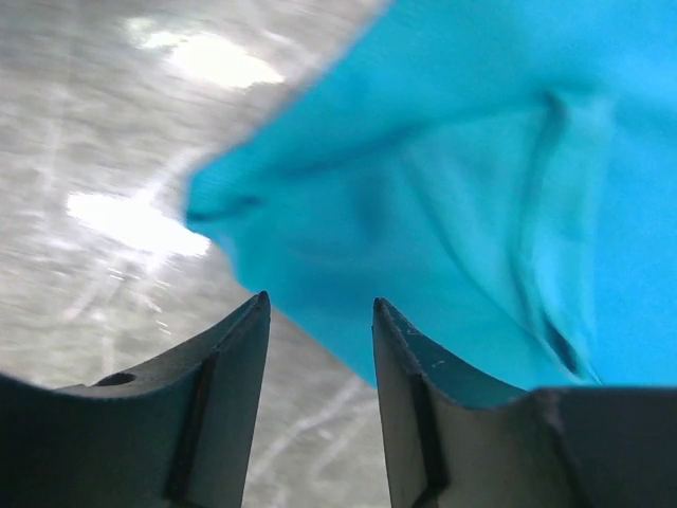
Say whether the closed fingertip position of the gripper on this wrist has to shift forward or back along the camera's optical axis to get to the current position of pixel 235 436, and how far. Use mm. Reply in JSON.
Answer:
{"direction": "back", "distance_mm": 46}

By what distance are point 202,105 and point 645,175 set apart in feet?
0.751

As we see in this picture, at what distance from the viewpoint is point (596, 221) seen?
0.737ft

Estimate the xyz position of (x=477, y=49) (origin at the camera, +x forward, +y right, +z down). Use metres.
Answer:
(0.185, 0.063, -0.093)

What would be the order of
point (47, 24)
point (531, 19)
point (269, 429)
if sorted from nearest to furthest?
point (47, 24) < point (531, 19) < point (269, 429)

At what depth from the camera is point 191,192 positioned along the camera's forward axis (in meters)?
0.185

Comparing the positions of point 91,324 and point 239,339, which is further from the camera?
point 91,324

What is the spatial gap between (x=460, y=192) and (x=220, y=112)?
11.9 cm

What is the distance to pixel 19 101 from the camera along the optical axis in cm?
16.2

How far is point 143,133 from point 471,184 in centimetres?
15.2

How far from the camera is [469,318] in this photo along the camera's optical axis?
231 mm

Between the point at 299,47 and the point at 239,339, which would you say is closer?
the point at 239,339

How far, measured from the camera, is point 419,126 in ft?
0.629

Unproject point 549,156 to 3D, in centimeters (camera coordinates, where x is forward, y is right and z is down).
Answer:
(20.7, 10.7, -5.1)

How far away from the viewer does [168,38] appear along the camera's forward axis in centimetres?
16.4

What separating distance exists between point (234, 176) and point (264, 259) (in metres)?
0.042

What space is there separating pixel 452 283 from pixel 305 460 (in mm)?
137

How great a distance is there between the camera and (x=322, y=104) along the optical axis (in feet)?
0.597

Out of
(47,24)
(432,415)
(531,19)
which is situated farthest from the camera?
(531,19)

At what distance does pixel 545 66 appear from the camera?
192 millimetres

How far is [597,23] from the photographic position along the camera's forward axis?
0.188 meters

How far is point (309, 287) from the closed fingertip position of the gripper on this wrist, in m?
0.060

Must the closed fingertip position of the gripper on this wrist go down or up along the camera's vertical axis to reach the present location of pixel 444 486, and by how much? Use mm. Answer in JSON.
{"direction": "down", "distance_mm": 17}

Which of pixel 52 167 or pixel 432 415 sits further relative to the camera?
pixel 52 167

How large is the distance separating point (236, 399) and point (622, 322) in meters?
0.247

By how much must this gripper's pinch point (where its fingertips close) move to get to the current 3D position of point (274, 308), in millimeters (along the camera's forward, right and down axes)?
(61, -26, 9)

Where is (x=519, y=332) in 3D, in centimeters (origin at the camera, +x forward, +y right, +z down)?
(24.0, 10.7, 4.4)
